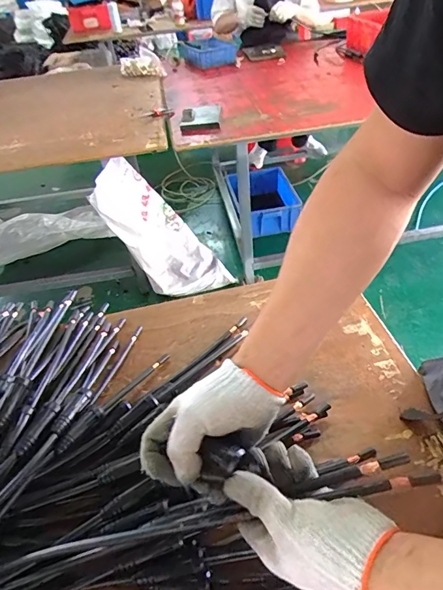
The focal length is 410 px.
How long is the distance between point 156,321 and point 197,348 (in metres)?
0.110

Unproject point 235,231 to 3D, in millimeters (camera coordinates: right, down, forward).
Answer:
(76, -334, 2147)

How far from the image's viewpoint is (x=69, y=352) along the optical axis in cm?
70.6

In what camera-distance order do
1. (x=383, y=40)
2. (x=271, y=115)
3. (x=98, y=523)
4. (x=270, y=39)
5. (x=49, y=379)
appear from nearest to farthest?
(x=383, y=40) < (x=98, y=523) < (x=49, y=379) < (x=271, y=115) < (x=270, y=39)

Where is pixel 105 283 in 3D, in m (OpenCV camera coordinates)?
(-0.549, -0.053, 1.943)

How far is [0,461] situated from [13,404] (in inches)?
2.94

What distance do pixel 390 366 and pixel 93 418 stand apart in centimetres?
46.4

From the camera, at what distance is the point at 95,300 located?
196.6 centimetres

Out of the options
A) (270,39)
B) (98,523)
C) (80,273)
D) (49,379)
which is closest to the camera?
(98,523)

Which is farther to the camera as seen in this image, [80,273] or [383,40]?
[80,273]

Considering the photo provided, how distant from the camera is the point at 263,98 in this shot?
1671 millimetres

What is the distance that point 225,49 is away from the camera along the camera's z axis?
82.30 inches

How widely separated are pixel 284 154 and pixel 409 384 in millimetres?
2366

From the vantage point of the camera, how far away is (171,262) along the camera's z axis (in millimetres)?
1850

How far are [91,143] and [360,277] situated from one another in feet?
4.235

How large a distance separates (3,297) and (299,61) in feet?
5.880

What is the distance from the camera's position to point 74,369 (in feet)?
2.218

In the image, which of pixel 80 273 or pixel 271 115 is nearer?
pixel 271 115

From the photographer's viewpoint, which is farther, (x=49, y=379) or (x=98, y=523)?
(x=49, y=379)

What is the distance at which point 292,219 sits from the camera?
7.315 ft

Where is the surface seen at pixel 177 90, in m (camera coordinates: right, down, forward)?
(-0.201, -0.929, 1.870)

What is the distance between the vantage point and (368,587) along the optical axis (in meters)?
0.279

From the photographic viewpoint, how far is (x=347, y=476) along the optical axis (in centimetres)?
36.5
